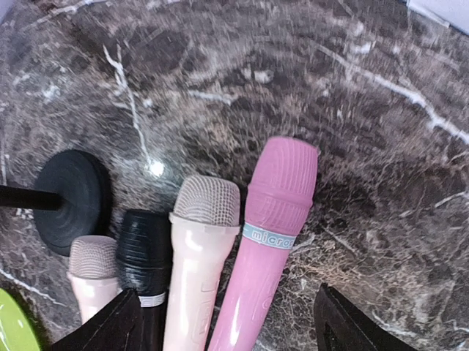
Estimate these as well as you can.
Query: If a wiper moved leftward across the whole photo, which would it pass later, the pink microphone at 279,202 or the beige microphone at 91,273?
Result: the beige microphone
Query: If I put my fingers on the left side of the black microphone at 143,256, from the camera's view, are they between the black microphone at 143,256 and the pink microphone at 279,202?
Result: no
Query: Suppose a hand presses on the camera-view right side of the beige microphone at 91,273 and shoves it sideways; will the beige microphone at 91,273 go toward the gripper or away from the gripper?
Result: away from the gripper
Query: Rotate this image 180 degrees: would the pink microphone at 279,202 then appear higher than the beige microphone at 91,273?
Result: no
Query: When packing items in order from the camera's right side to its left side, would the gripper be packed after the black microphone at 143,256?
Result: no
